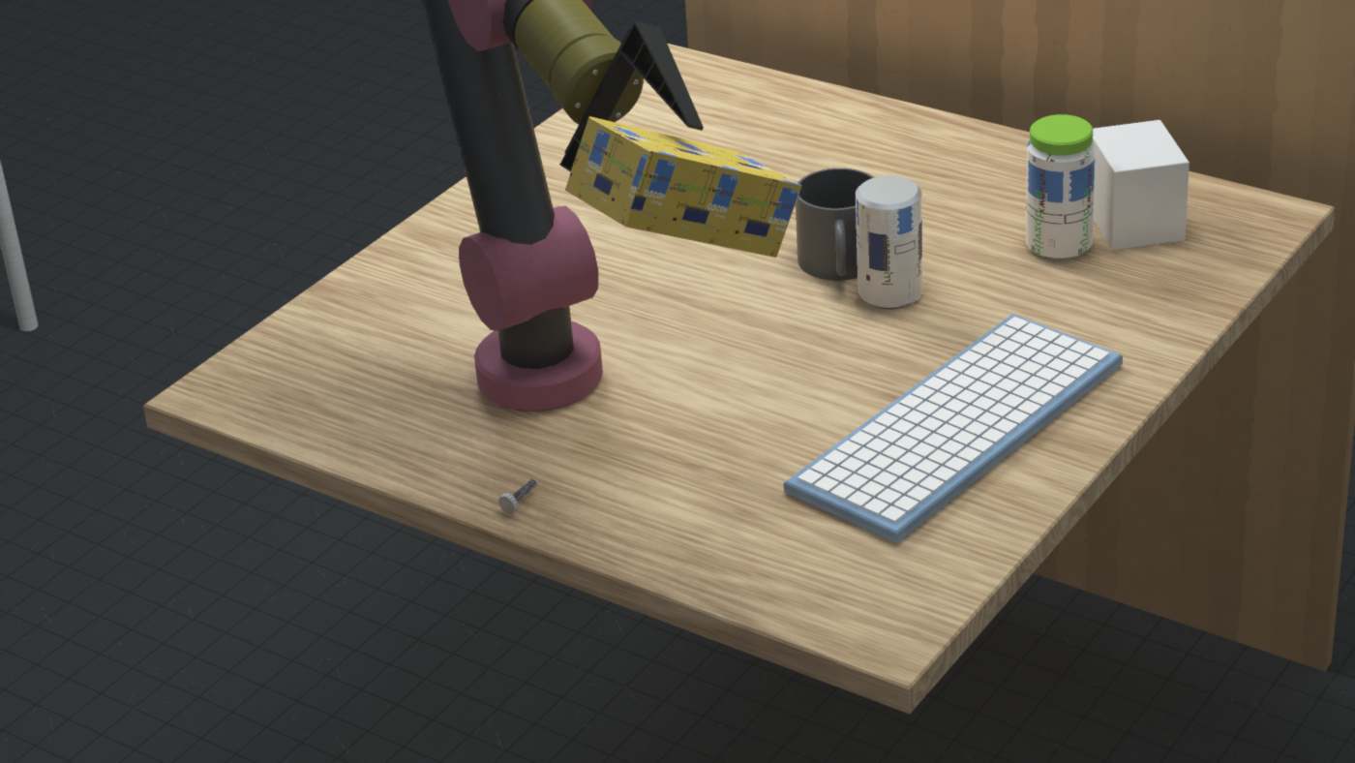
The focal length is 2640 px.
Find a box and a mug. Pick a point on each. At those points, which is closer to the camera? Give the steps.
Box: at (681, 188), depth ≈ 209.4 cm
Mug: at (828, 223), depth ≈ 268.3 cm
Compare the depths: 209.4 < 268.3
Closer: box
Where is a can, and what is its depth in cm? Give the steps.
Location: (889, 241)
Opposite edges: (888, 175), (890, 308)
Span in pixels = √((890 − 888)² + (308 − 175)²) = 133 px
Real span ≈ 13.4 cm
Depth = focal length × real span / span in pixels = 2640 × 13.4 / 133 = 266.0 cm
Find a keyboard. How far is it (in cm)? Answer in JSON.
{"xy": [952, 427], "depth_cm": 245.6}
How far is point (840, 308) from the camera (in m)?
2.674
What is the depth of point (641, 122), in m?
3.037
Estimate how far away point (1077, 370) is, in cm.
252.3
